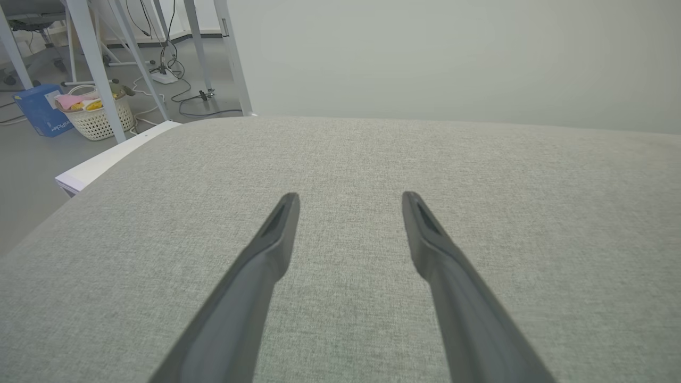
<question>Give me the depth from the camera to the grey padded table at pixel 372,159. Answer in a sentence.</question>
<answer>Measured from the camera, the grey padded table at pixel 372,159 is 0.272 m away.</answer>
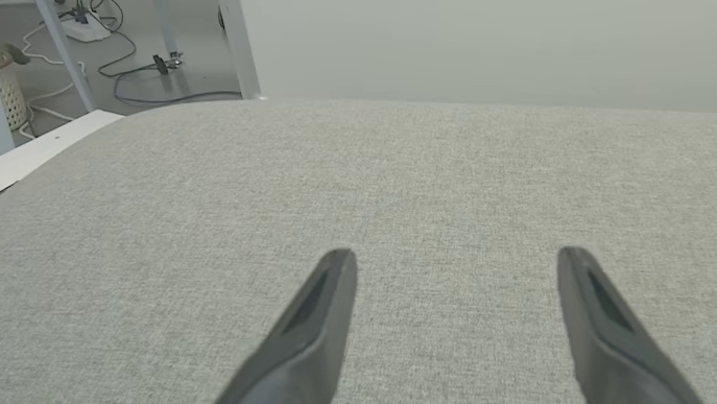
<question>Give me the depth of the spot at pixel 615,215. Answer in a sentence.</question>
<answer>Measured from the camera, the spot at pixel 615,215 is 0.257 m away.</answer>
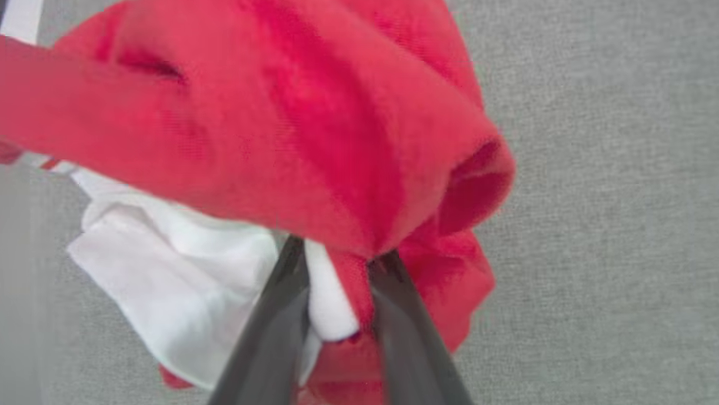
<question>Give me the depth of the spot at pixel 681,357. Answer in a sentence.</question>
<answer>Measured from the camera, the spot at pixel 681,357 is 0.153 m away.</answer>
